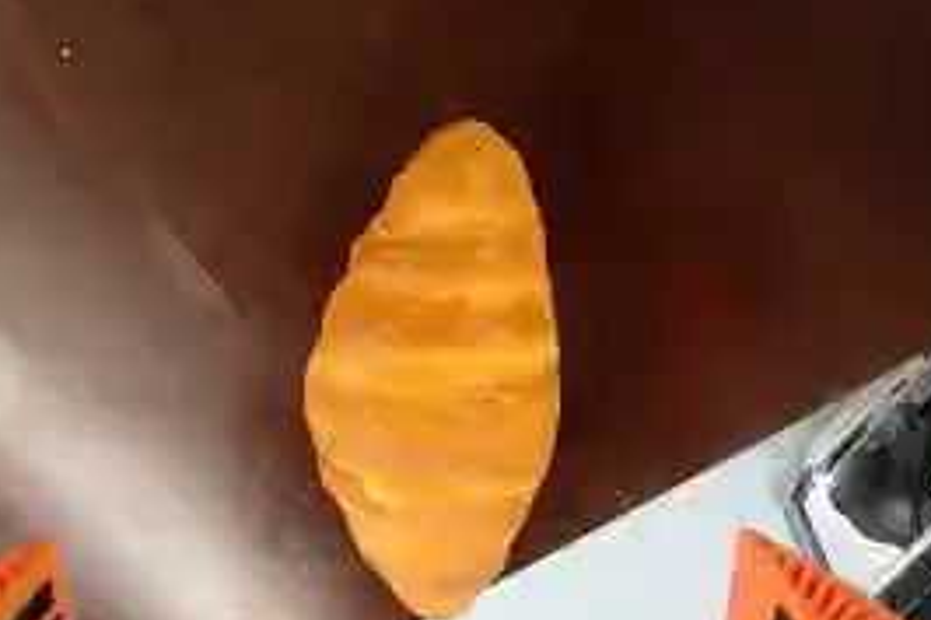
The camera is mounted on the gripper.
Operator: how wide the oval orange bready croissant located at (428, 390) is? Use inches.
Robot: 2.5 in, roughly.
